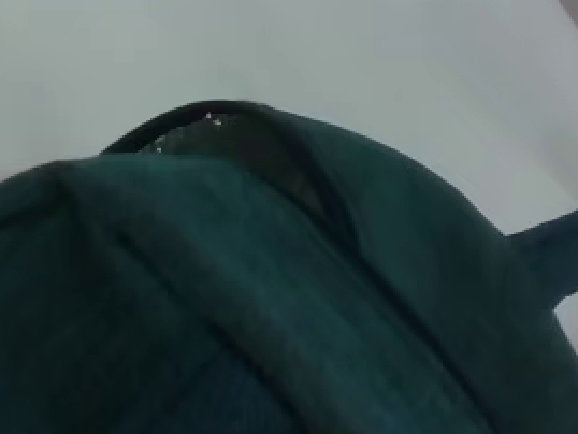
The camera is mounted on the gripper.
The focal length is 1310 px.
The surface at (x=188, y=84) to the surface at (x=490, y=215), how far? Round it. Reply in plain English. Straight-line distance, the surface at (x=188, y=84) to the surface at (x=490, y=215): 20 centimeters.
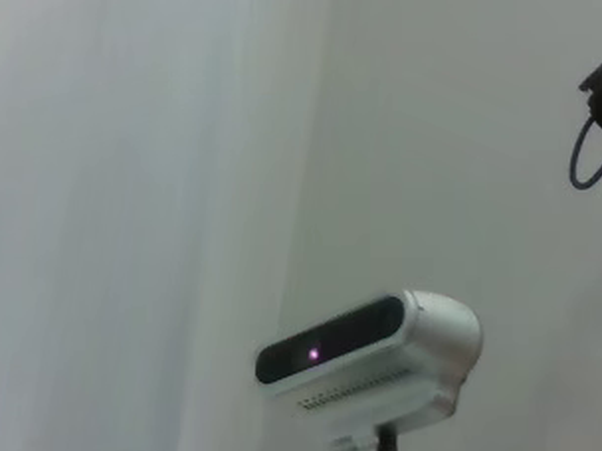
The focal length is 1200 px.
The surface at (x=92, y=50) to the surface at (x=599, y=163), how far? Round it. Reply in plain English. Straight-line distance, the surface at (x=92, y=50) to the surface at (x=599, y=163): 85 centimeters.
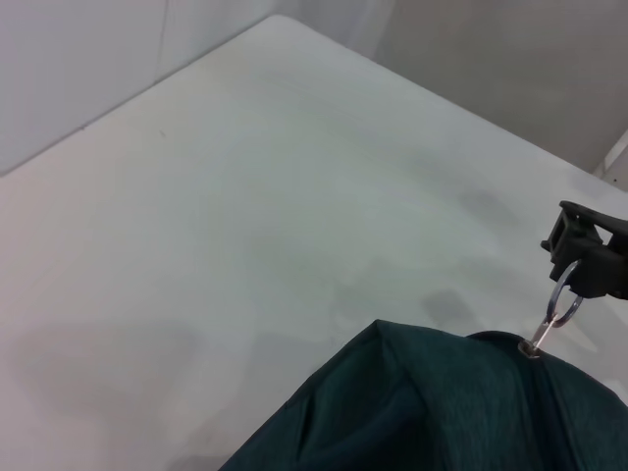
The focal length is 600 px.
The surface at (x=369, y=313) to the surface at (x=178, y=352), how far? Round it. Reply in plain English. Straight-line distance, the surface at (x=369, y=313) to the surface at (x=178, y=352): 15 centimeters.
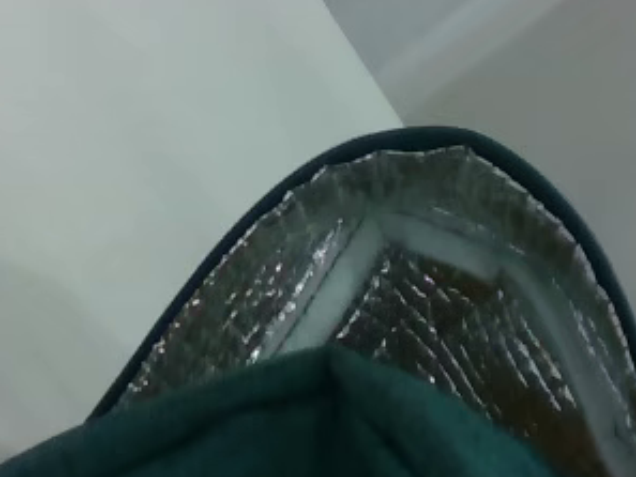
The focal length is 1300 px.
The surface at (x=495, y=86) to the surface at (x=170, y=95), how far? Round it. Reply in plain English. Straight-line distance, the surface at (x=495, y=86) to the surface at (x=170, y=95): 97 centimeters.
